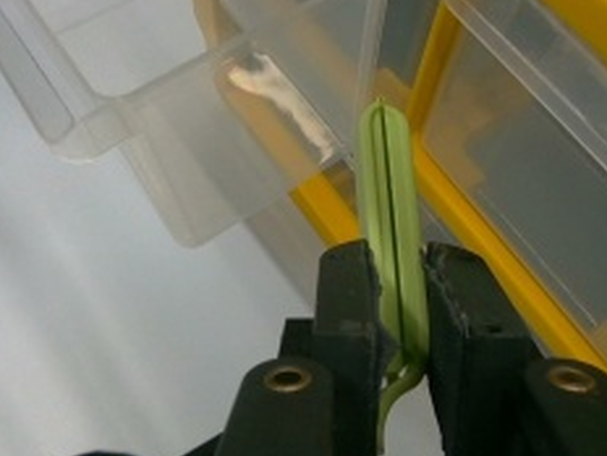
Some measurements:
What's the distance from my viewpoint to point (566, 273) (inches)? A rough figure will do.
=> 7 inches
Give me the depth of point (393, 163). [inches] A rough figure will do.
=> 3 inches
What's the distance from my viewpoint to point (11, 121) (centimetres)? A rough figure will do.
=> 35 centimetres
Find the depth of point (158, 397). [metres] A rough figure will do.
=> 0.28 metres
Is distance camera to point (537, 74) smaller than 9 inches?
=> yes
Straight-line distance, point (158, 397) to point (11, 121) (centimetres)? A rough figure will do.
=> 19 centimetres
